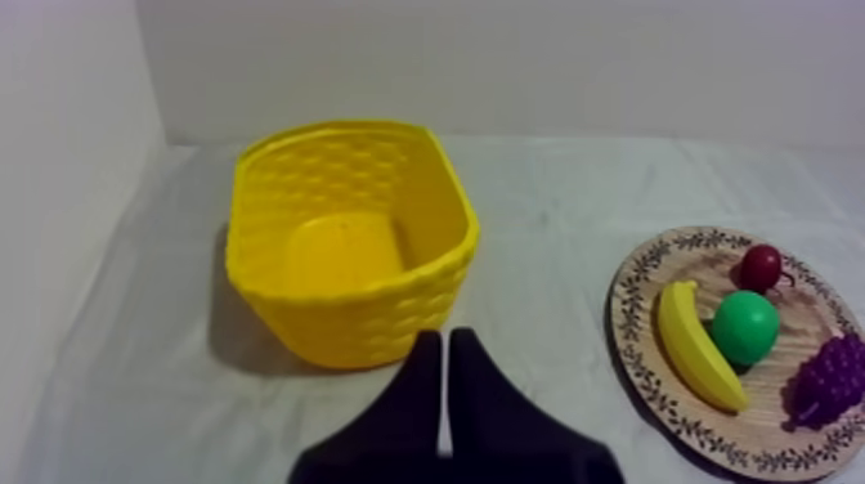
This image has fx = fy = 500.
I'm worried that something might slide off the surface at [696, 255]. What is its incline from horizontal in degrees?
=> 10 deg
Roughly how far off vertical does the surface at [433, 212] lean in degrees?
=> 12 deg
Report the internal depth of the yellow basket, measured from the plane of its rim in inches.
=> 4.4 inches
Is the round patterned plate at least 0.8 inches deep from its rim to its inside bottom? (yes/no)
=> no
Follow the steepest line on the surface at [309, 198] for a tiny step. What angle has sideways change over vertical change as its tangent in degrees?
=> 8 deg
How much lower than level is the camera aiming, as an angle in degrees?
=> 42 deg
